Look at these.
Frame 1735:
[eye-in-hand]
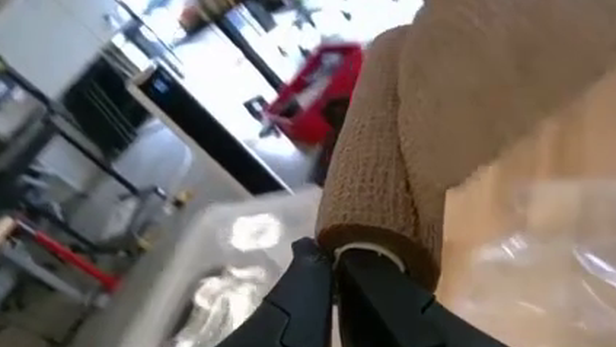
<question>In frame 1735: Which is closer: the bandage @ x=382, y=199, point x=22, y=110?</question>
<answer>The bandage @ x=382, y=199</answer>
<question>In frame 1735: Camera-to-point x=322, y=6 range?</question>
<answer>3.46 metres</answer>
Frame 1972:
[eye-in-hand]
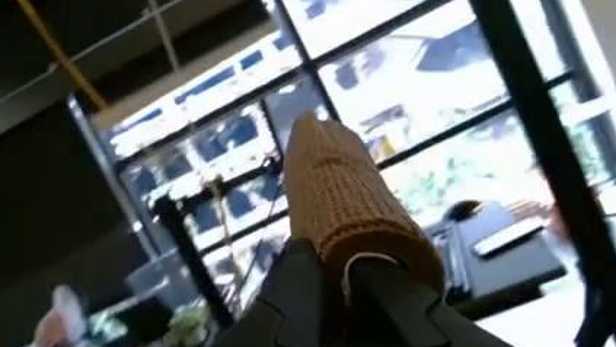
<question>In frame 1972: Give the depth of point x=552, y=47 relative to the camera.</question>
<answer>3.19 metres</answer>
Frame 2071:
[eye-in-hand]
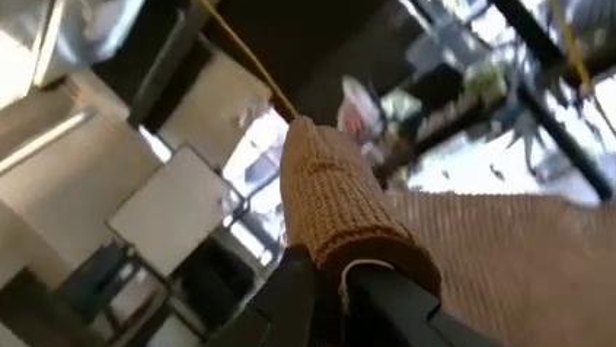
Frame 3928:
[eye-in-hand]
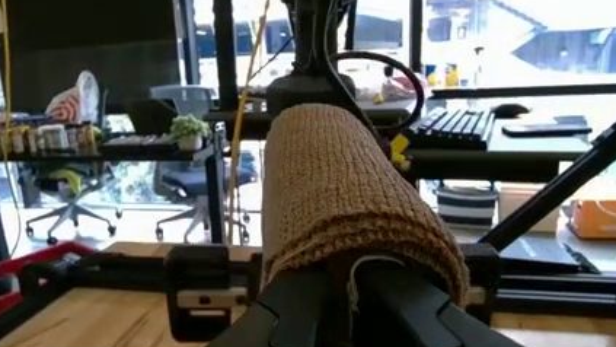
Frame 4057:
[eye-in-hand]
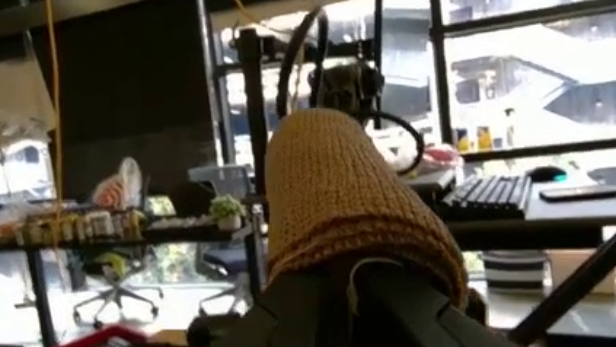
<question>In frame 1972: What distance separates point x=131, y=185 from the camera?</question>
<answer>3.37 metres</answer>
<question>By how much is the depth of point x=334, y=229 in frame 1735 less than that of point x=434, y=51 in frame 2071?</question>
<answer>3.03 metres</answer>
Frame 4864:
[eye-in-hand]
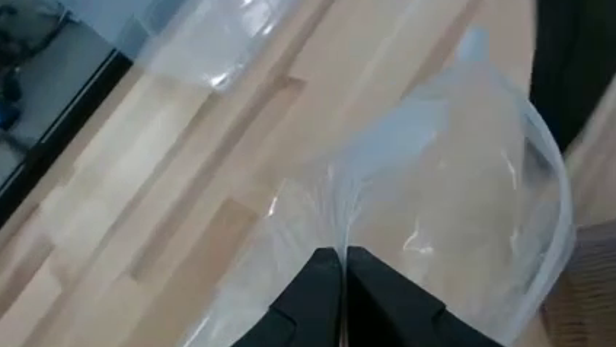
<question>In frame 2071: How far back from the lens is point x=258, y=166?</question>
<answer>4.59 metres</answer>
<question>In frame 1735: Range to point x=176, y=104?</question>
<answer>1.73 metres</answer>
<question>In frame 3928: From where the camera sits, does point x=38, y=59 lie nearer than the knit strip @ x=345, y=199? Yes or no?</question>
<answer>No</answer>
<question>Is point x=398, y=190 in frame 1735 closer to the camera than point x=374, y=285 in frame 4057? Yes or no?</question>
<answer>No</answer>
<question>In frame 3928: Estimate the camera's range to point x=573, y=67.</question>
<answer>3.13 metres</answer>
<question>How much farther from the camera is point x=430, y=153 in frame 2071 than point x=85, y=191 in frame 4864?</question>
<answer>1.79 metres</answer>
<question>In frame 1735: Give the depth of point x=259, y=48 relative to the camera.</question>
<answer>3.38 metres</answer>
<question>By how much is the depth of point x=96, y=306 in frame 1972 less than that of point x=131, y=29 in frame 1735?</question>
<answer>1.39 metres</answer>
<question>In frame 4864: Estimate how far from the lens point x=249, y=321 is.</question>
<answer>0.26 metres</answer>
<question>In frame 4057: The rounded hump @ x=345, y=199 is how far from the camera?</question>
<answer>0.10 metres</answer>
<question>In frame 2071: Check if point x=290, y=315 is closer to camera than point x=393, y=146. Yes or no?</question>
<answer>Yes</answer>
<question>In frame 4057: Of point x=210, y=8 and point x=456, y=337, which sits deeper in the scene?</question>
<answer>Point x=210, y=8</answer>
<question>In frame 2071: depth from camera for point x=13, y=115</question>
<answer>4.03 metres</answer>
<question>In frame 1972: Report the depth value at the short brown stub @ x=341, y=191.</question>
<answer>0.11 metres</answer>
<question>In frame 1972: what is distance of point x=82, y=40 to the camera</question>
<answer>3.20 metres</answer>
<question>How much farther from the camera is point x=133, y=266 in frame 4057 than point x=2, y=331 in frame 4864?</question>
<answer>3.05 metres</answer>
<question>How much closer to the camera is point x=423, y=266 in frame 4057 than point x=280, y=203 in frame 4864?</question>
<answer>0.20 metres</answer>
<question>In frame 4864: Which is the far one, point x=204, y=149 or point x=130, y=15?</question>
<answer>Point x=204, y=149</answer>
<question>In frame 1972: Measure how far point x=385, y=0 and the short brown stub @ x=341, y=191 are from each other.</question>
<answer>3.30 metres</answer>
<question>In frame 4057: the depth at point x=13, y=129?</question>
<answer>3.88 metres</answer>
